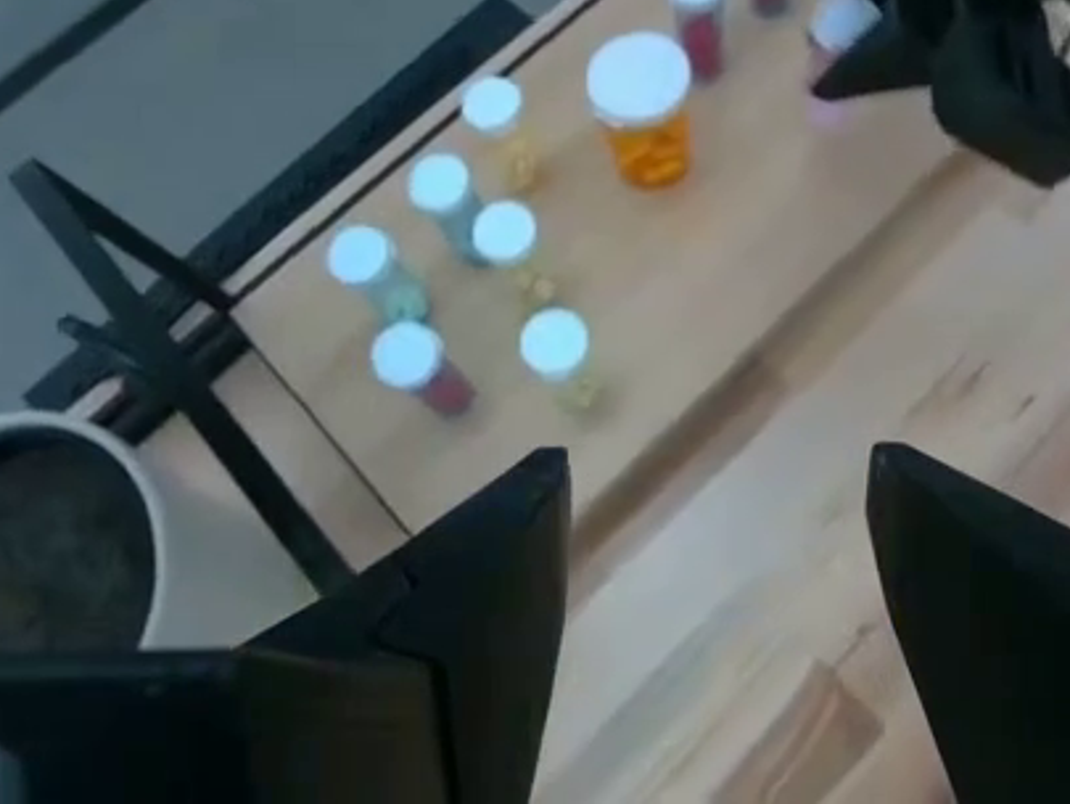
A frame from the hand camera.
Question: Do you know how wide the white round cap at (405, 345) is? Roughly is fine. Don't use digits.
Answer: one inch

Question: Report the depth value at the white round cap at (405, 345). Roughly is fine. Don't use digits.
Answer: thirteen inches

